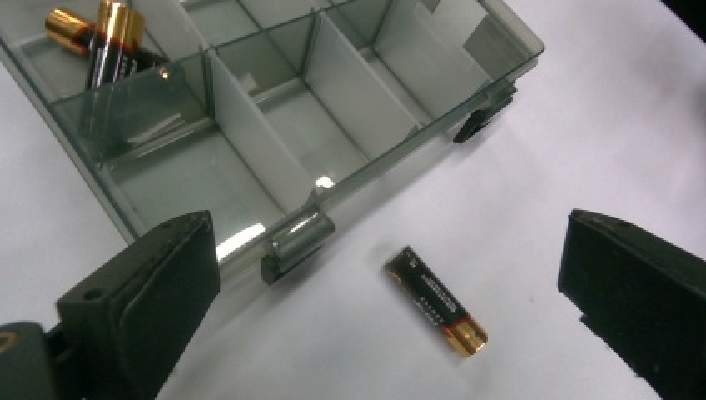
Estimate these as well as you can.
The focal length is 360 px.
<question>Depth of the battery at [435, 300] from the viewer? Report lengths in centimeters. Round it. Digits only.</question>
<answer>14</answer>
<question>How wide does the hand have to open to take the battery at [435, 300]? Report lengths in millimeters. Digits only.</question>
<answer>13</answer>
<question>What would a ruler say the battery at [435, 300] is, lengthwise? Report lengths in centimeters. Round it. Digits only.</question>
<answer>5</answer>
